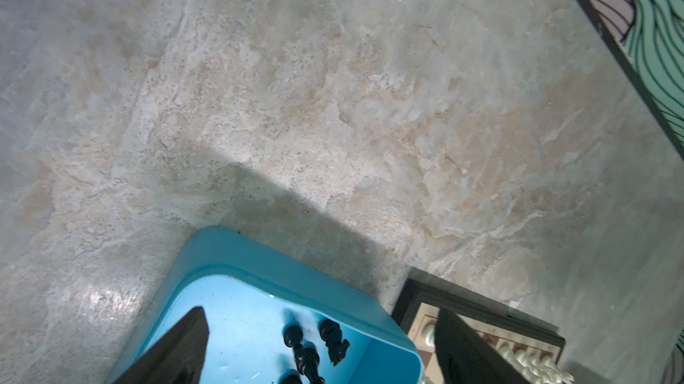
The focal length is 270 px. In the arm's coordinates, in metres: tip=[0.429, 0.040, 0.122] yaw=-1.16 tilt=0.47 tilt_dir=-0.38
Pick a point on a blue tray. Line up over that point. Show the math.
Blue tray: at (247, 302)
Where the gripper would land: (264, 218)
Error right in the image ≈ -0.015 m
Error up in the image ≈ -0.059 m
Image right, in the arm's axes = (cos(yaw), sin(yaw)) = (cos(-1.16), sin(-1.16)) = (0.399, -0.917)
Image up, in the arm's axes = (-sin(yaw), cos(yaw)) = (0.917, 0.399)
Move = error right × image right + error up × image up = -0.015 × (0.399, -0.917) + (-0.059) × (0.917, 0.399) = (-0.060, -0.010) m
New position = tip + move = (0.429, 0.040) + (-0.060, -0.010) = (0.369, 0.030) m
Distance to move = √((-0.060)² + (-0.010)²) = 0.061 m
Lined up before the move (within 0.02 m)? 0.061 ≥ 0.02, so no
